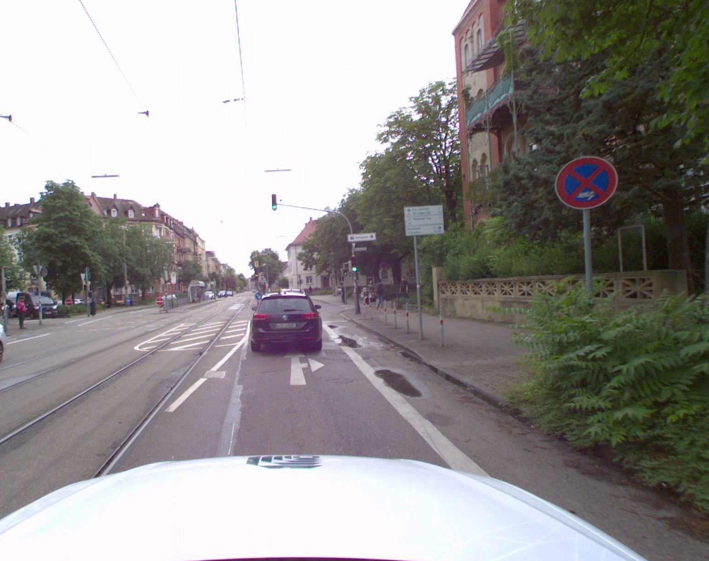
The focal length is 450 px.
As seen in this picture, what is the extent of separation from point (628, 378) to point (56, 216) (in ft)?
150

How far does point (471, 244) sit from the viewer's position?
20325 millimetres

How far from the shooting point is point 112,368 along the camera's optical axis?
28.1 feet

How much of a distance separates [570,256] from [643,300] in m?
9.73

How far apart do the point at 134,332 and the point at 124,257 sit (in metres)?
39.9

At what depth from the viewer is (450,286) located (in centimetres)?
1846

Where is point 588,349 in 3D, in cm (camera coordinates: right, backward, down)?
(216, -473, 65)

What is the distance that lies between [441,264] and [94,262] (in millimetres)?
36738

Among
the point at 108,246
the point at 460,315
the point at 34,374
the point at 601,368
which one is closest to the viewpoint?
the point at 601,368

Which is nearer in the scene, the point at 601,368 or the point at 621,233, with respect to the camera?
the point at 601,368

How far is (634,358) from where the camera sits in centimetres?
421

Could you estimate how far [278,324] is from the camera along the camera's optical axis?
1003 centimetres

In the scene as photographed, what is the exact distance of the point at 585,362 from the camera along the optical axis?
4.69 metres

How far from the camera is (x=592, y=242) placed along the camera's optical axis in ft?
43.3

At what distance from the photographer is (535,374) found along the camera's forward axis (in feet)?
17.6

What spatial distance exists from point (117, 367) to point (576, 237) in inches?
510

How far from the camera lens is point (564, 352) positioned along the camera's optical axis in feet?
16.0

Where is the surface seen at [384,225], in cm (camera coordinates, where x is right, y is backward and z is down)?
(175, -3201, -378)

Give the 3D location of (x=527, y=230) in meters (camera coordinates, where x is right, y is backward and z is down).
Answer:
(4.23, -12.40, -1.25)

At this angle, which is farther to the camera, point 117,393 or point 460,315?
point 460,315

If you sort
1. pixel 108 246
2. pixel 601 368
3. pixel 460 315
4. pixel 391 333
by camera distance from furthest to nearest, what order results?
pixel 108 246
pixel 460 315
pixel 391 333
pixel 601 368

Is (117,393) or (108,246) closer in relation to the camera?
(117,393)

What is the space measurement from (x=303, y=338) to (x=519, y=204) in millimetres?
5380
